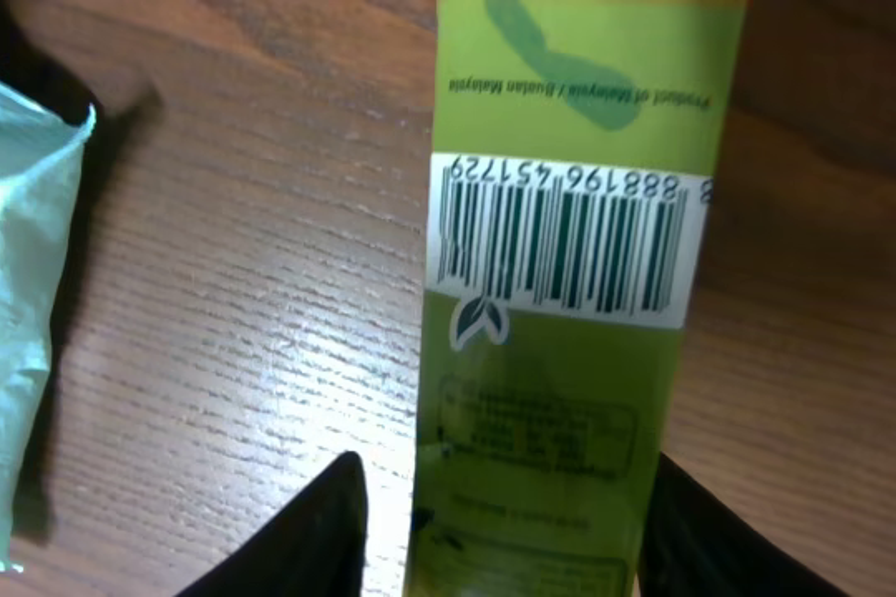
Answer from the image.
<question>Which of the pale mint sachet at (5, 299) or the black barcode at (563, 242) would a ball rolled straight from the camera at constant speed take longer to hit, if aimed at each in turn?
A) the black barcode
B) the pale mint sachet</question>
<answer>B) the pale mint sachet</answer>
<question>To push the pale mint sachet at (5, 299) aside, should the gripper travel along the left or right part of the frame?
A) left
B) right</question>
<answer>A) left</answer>
<question>When the pale mint sachet at (5, 299) and the black barcode at (563, 242) are slid together sideways, which edge of the black barcode at (563, 242) makes contact, left or right?
A) left
B) right</question>
<answer>A) left</answer>
